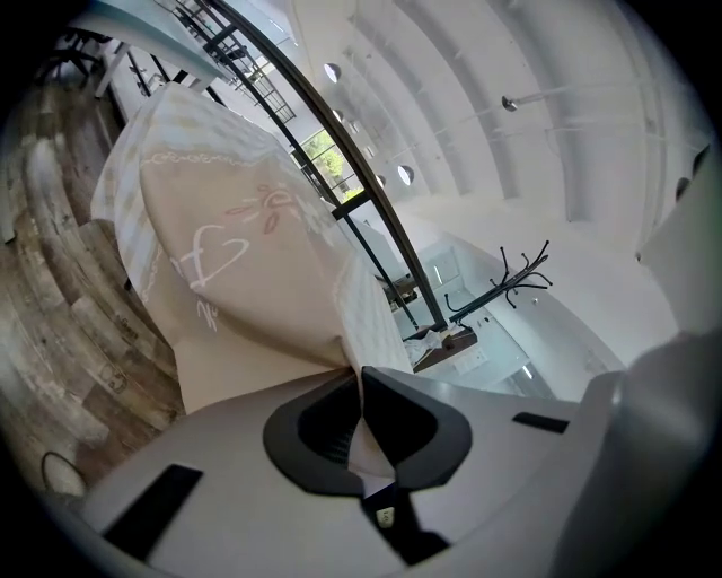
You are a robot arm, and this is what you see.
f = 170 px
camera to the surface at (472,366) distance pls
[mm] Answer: Around 2858 mm.
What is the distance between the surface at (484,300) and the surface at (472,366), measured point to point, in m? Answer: 2.953 m
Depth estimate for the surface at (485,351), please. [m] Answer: 2.868 m.
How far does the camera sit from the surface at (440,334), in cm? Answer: About 82.5 cm.
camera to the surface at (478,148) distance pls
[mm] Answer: Somewhere near 2167 mm.
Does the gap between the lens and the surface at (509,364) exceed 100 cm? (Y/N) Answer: Y
